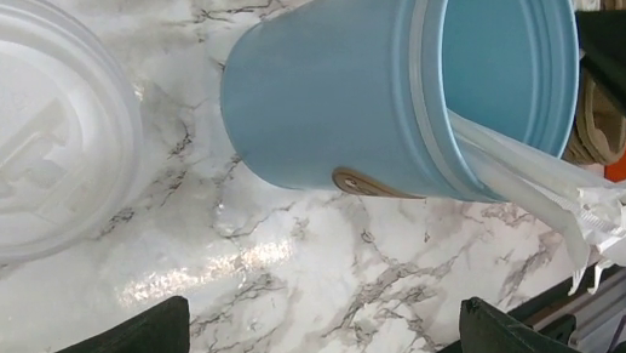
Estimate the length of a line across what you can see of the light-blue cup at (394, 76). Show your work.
Actual size ~ 18.3 cm
Edges: (224, 76), (578, 76)
Size in the image = 578 - 224 = 354 px
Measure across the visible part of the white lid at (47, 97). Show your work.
Actual size ~ 9.0 cm
Edges: (47, 4), (47, 254)
Size in the image = 254 - 4 = 250 px
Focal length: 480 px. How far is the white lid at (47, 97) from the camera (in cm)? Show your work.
Depth = focal length * actual size / size in the image = 480 * 9.0 / 250 = 17.3 cm
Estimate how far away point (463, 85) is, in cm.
25.6
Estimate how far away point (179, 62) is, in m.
0.254
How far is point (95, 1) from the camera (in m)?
0.225
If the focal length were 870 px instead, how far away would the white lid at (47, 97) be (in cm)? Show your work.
Depth = focal length * actual size / size in the image = 870 * 9.0 / 250 = 31.3 cm
